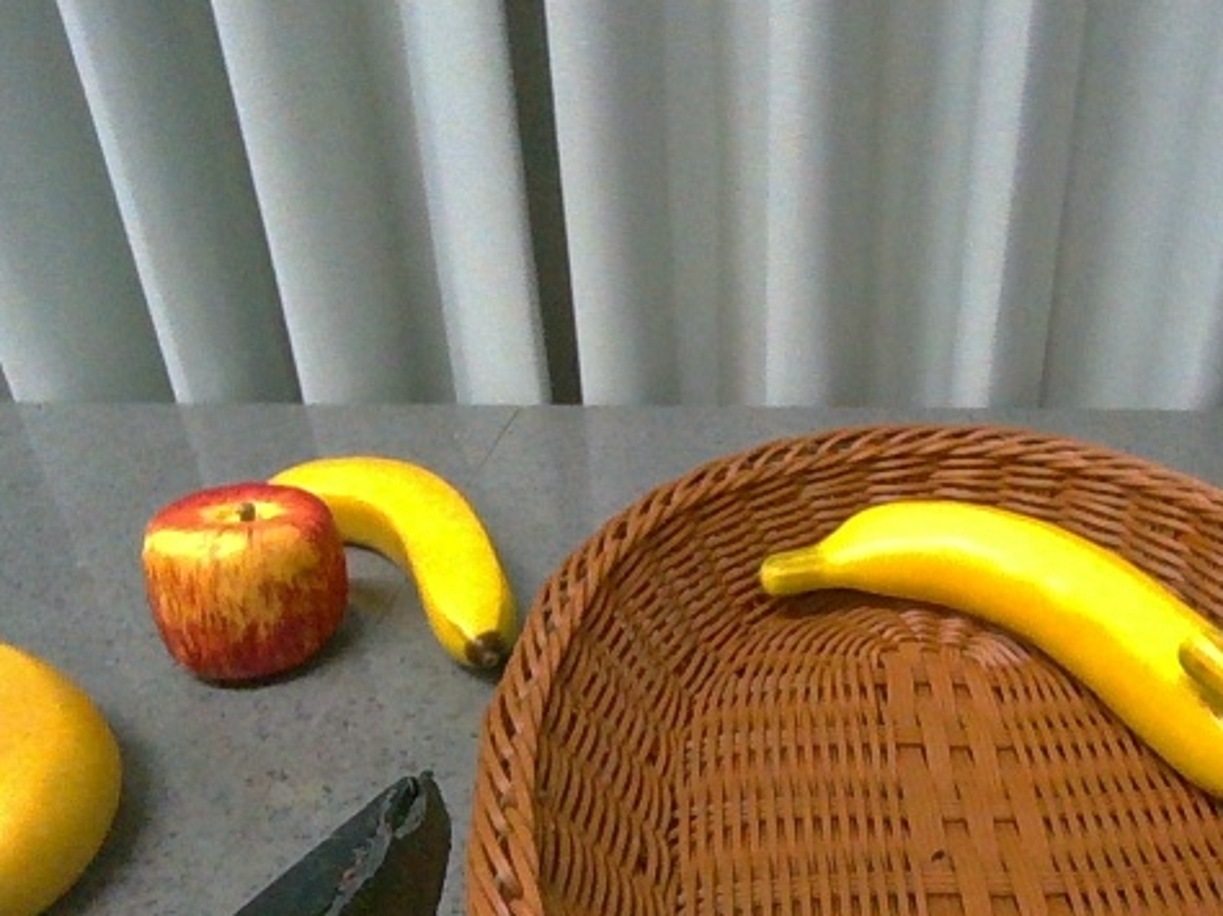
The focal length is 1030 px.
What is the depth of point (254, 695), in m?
0.371
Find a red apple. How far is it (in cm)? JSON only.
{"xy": [243, 558], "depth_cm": 35.5}
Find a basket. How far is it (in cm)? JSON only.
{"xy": [839, 888], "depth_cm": 27.8}
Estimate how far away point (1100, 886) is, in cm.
27.9
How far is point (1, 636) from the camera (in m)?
0.406
